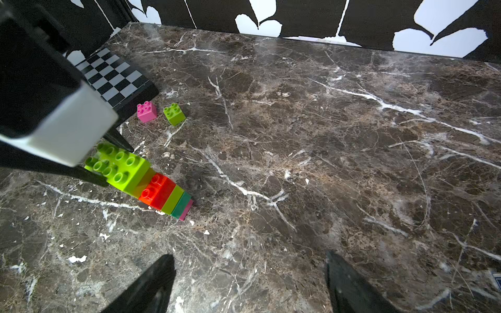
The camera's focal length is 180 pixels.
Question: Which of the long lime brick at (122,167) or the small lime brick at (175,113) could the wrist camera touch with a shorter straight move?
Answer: the long lime brick

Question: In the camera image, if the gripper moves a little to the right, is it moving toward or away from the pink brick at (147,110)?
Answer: away from

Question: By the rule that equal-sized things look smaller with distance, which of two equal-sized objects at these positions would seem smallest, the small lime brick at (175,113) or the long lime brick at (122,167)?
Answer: the small lime brick

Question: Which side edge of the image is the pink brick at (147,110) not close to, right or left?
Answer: right

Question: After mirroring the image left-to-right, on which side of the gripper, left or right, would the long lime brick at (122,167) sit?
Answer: right

